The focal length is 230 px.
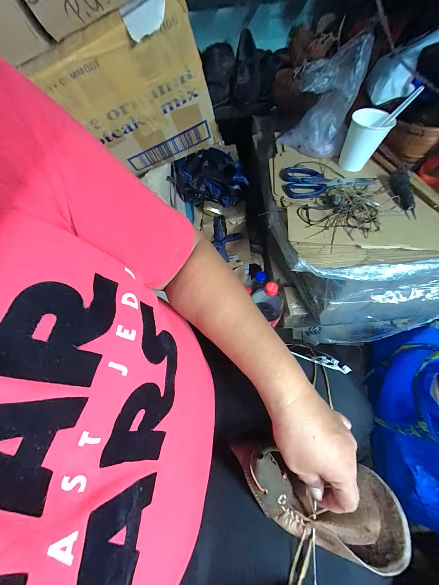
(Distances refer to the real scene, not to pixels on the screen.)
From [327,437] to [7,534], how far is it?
0.736ft

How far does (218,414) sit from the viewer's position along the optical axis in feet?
1.042

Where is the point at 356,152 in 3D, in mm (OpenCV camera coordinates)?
(274, -279, 461)

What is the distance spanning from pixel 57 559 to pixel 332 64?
645 millimetres

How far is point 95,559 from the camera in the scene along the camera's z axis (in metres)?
0.120

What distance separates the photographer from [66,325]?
0.433 ft

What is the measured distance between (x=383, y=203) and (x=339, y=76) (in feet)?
0.777

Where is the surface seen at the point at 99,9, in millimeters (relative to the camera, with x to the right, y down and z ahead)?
(-142, -334, 272)

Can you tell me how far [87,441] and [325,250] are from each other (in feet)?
1.337

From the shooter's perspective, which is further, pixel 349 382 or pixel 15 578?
pixel 349 382

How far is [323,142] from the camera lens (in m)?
0.460

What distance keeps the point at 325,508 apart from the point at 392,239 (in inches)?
15.28

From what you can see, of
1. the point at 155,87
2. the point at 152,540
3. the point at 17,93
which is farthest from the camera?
the point at 155,87

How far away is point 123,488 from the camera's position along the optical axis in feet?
0.482

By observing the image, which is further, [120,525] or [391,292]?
[391,292]

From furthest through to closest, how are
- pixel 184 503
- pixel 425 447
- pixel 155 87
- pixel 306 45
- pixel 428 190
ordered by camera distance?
1. pixel 306 45
2. pixel 428 190
3. pixel 425 447
4. pixel 155 87
5. pixel 184 503

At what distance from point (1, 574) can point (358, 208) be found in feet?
1.782

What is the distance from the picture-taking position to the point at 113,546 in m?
0.130

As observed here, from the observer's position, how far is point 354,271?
16.48 inches

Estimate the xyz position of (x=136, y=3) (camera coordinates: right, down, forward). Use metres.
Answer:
(-0.095, -0.330, 0.263)

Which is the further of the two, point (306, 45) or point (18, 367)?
point (306, 45)

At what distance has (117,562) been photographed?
0.427 ft

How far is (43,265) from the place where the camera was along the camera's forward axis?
0.423 ft
